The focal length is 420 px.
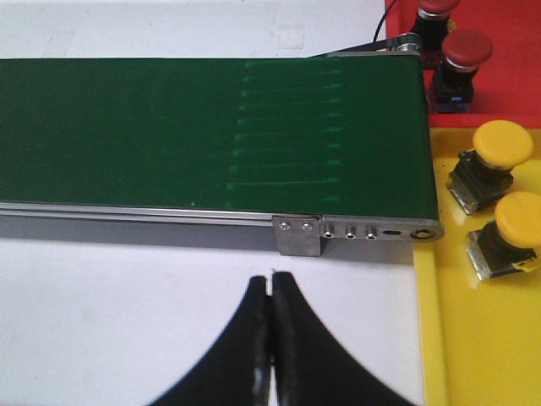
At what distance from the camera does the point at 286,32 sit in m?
0.476

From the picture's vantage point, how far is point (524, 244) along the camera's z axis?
253 mm

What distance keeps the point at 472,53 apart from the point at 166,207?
0.850 ft

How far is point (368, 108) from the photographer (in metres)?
0.319

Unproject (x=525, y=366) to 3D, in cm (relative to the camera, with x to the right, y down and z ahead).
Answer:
(17.4, 11.7, 28.4)

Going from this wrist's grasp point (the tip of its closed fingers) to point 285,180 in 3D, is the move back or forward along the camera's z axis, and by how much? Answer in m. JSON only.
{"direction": "forward", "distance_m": 0.179}

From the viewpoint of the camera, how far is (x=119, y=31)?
1.664 ft

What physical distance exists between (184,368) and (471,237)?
0.769ft

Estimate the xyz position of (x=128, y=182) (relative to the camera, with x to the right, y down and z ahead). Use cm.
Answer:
(-10.3, -0.8, 30.8)

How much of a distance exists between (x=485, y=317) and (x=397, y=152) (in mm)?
134

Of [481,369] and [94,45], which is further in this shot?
[94,45]

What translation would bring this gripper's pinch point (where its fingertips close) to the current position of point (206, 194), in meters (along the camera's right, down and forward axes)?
(-0.047, -0.031, 0.179)

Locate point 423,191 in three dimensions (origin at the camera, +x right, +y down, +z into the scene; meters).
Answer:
(0.104, -0.001, 0.280)

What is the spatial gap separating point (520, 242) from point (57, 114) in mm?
355

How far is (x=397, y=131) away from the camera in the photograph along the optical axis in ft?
1.004

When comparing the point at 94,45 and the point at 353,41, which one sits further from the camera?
the point at 94,45

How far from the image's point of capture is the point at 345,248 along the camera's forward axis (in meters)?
0.342

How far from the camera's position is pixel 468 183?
0.323 metres

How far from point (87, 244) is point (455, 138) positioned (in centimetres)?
33.1

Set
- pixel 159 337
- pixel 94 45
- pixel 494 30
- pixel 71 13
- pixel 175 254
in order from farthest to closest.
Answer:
1. pixel 71 13
2. pixel 94 45
3. pixel 494 30
4. pixel 175 254
5. pixel 159 337

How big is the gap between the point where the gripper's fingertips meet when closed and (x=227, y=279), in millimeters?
229

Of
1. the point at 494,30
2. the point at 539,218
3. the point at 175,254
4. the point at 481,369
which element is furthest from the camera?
the point at 494,30

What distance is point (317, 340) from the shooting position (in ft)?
0.259

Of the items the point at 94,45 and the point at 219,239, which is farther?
the point at 94,45

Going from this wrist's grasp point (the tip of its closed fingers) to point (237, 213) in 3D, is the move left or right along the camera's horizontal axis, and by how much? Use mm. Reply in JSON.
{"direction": "left", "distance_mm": 24}

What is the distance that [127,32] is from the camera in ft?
1.656
